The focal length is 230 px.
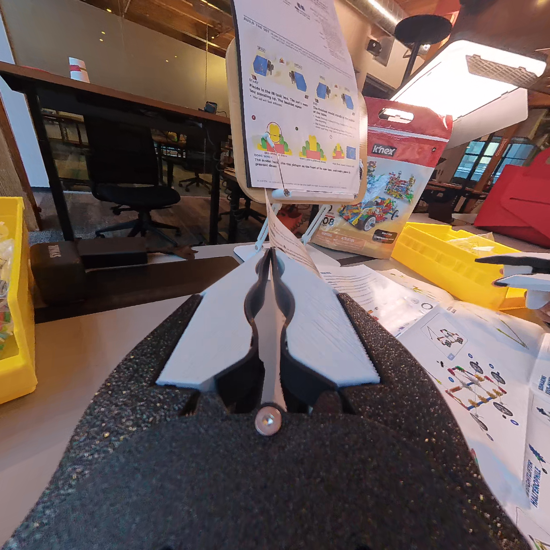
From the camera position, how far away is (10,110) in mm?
2187

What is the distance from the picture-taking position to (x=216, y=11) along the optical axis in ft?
10.741

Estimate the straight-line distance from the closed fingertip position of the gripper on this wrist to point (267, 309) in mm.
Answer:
225

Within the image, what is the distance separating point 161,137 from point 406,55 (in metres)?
4.830

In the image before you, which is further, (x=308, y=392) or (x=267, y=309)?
(x=267, y=309)

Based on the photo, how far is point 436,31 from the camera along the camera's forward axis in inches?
68.59

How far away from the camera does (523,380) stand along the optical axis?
0.321m

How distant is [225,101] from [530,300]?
13.215ft

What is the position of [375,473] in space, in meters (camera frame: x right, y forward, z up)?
(0.019, 0.045, -0.038)

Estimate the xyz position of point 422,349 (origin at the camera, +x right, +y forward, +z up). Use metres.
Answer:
(0.210, 0.327, -0.106)

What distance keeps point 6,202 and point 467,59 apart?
806 mm

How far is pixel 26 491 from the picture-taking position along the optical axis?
0.503 feet

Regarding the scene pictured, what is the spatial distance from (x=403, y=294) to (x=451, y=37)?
20.01 inches

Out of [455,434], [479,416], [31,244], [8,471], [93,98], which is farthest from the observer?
[31,244]

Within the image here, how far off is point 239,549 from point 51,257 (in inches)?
14.95

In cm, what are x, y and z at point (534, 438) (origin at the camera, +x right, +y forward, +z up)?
(27.7, 24.7, -17.5)

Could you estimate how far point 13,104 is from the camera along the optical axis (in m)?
2.184

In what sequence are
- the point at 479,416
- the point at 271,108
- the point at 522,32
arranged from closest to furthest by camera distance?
1. the point at 479,416
2. the point at 271,108
3. the point at 522,32

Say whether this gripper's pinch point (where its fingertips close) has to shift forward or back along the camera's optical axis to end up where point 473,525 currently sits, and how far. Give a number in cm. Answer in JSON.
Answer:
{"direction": "back", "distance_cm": 11.4}

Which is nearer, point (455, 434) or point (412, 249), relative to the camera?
point (455, 434)

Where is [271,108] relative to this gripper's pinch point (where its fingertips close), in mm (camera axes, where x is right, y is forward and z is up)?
(-5, 215, 250)

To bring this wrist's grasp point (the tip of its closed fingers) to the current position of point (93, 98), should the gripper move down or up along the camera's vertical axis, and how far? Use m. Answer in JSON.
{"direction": "up", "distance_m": 0.859}

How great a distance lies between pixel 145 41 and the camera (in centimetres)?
266.7

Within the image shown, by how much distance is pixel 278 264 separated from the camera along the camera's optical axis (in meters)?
0.121

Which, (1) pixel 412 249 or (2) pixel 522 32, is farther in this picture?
(2) pixel 522 32

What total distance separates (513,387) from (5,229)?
2.180 feet

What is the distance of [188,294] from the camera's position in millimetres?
368
